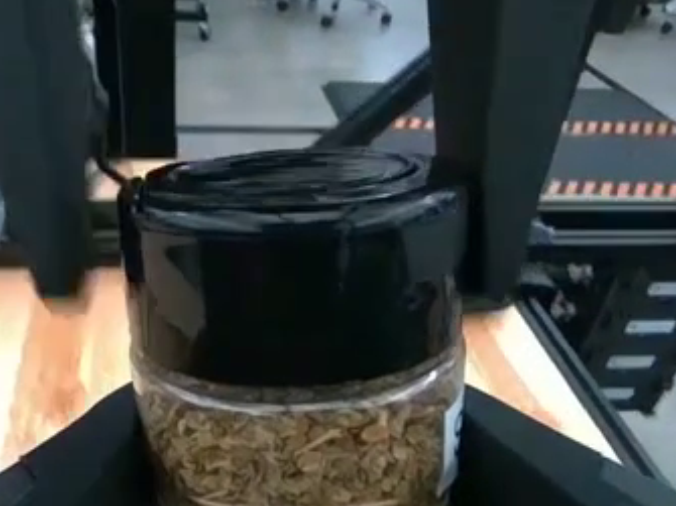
lens-to-point (x=315, y=31) distance (cm)	383
lens-to-point (x=265, y=404) distance (cm)	7
lens-to-point (x=247, y=490) distance (cm)	7
lens-to-point (x=481, y=136) distance (cm)	8
lens-to-point (x=446, y=37) distance (cm)	10
lens-to-point (x=120, y=462) distance (cm)	7
